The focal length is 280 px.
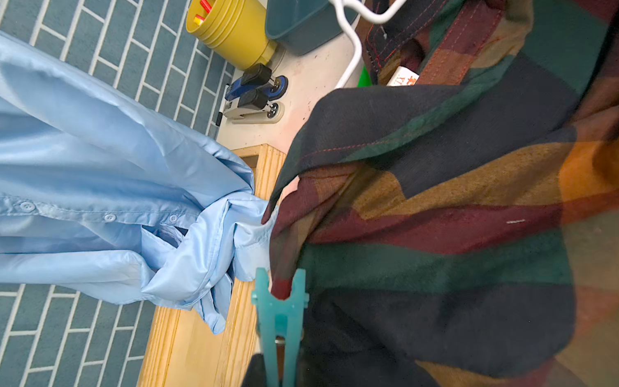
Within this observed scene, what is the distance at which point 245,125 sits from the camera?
0.55m

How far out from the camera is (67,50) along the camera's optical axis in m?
0.43

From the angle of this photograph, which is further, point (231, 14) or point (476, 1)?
point (231, 14)

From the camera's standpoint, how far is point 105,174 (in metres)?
0.31

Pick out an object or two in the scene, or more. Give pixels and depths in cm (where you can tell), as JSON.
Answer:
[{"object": "plaid shirt", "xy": [471, 198], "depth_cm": 14.5}, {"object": "teal peg", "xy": [281, 340]}]

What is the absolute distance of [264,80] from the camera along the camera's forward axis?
18.63 inches

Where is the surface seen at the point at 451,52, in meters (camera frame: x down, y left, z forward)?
(-0.073, -0.077, 0.164)

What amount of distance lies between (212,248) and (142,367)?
30.1 centimetres

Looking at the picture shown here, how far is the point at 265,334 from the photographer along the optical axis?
8.6 cm

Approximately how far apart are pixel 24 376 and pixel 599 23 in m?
0.72

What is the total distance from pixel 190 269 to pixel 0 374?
341 mm

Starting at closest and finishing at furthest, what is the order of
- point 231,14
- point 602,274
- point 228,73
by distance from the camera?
point 602,274, point 231,14, point 228,73

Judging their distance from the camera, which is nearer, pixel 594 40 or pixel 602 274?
pixel 602 274

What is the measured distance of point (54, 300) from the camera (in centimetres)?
41.4

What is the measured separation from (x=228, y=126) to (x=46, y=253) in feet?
1.24

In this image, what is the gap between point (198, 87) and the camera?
2.025 feet

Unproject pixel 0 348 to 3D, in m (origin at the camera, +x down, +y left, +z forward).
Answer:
(0.216, 0.465, 0.361)

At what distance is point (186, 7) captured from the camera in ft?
1.91
